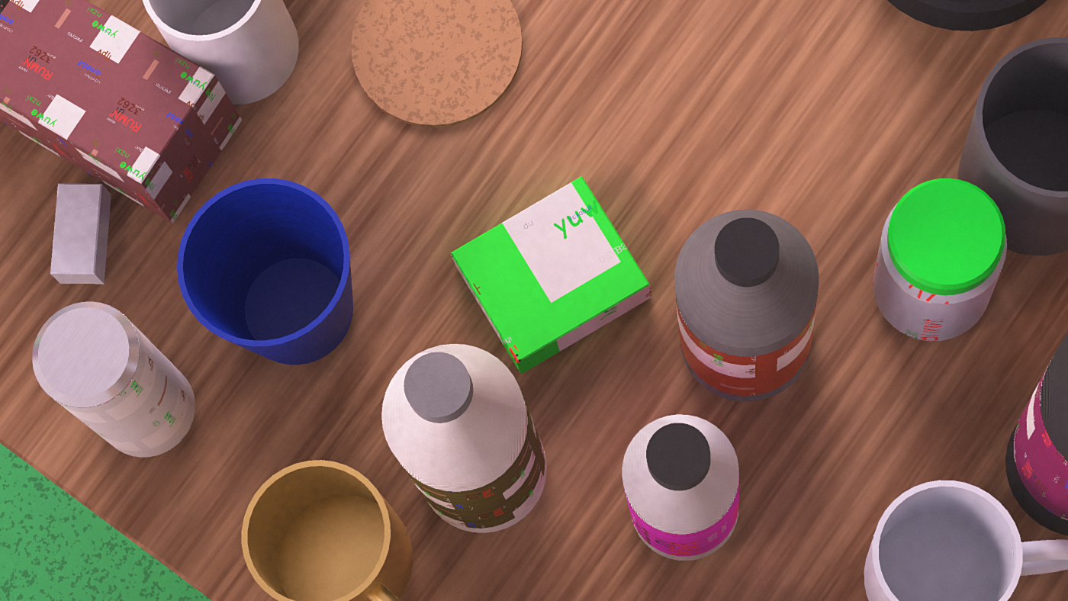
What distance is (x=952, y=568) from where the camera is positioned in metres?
1.244

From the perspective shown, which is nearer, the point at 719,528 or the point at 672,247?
the point at 719,528

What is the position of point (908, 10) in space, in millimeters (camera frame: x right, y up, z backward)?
(203, 157, -1315)

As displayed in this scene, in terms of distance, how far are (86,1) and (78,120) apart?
0.067 m

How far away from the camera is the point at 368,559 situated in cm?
127.0

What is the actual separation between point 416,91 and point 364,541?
0.820 ft

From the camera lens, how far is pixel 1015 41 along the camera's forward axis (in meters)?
1.317

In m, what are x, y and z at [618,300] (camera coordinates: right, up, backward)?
(0.044, 0.000, -1.271)

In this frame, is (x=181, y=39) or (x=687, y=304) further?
(x=181, y=39)

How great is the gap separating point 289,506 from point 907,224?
349 mm

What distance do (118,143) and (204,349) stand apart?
0.407 feet

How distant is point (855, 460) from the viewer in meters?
1.266

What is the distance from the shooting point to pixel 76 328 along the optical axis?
1.179 m

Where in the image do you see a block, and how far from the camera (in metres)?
[81,233], 1.310 metres

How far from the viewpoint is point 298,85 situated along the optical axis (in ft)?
4.412

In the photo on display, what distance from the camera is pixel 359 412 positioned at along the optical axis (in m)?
1.295

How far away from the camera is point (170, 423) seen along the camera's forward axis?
1262 mm

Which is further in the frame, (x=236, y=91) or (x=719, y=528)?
(x=236, y=91)

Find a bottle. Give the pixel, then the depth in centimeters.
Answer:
[746, 303], 114.4 centimeters
